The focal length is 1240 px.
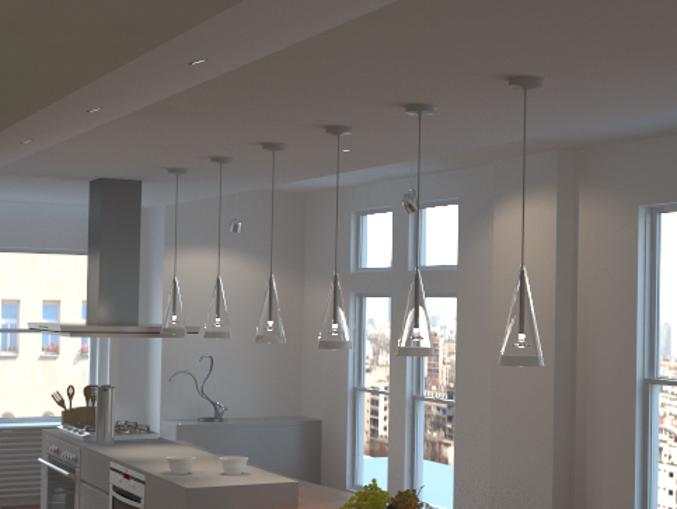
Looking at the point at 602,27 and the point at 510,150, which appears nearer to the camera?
the point at 602,27

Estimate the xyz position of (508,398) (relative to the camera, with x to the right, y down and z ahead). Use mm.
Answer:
(1095, 932, 7973)

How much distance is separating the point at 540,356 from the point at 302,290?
697 cm

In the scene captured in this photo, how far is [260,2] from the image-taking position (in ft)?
7.57

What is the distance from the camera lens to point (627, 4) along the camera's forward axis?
10.5 feet

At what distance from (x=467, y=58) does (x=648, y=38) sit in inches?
23.9

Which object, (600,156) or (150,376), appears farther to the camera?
(150,376)

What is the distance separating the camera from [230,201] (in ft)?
35.5

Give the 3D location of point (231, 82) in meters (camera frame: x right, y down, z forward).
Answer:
(-0.38, -0.62, 4.50)

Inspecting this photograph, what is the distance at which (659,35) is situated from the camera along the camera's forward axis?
11.7 feet

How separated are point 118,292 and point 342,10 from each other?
17.8 ft

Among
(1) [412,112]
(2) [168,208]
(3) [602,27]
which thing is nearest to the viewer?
(3) [602,27]

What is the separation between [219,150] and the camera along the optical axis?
655 centimetres

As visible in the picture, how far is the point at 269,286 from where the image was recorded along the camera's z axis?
6.18 meters

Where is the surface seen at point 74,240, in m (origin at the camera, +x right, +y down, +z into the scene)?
(-2.25, -0.12, 10.76)

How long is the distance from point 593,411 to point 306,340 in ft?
13.4

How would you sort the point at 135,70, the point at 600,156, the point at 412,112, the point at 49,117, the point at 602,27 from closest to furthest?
the point at 135,70
the point at 602,27
the point at 49,117
the point at 412,112
the point at 600,156

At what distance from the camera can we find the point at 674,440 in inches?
270

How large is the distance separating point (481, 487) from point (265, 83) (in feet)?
15.3

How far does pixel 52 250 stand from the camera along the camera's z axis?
35.3 feet

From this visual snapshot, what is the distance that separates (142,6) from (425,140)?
3.78 m

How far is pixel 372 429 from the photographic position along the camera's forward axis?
395 inches

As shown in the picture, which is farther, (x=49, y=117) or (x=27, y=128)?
(x=27, y=128)
